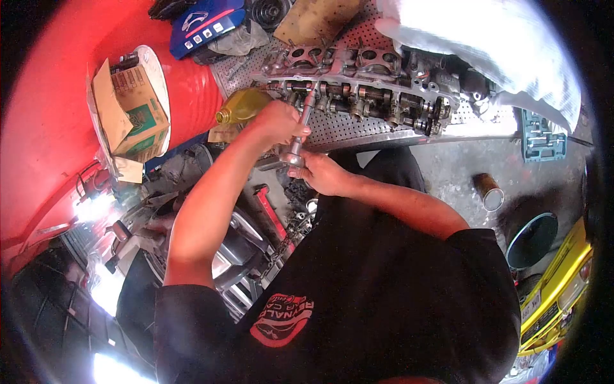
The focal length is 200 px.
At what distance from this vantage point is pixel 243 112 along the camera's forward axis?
510 millimetres

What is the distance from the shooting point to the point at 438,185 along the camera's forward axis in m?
1.061

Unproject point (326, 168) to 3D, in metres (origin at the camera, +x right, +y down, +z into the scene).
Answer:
(0.052, -0.056, 0.363)

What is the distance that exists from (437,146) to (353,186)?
0.977 meters

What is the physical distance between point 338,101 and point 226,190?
357 mm

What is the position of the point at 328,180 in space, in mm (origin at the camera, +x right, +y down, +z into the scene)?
(56, -33, 364)

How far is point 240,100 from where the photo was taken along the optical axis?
49.9 centimetres

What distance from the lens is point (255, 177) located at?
5.952ft

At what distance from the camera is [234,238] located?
4.420 ft

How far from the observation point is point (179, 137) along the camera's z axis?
74.0cm

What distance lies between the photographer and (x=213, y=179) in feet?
0.843

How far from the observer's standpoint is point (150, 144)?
1.912 ft

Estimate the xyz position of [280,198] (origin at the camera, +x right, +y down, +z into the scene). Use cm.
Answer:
(-16.5, -0.2, 178.5)

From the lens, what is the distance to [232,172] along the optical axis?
0.265 metres
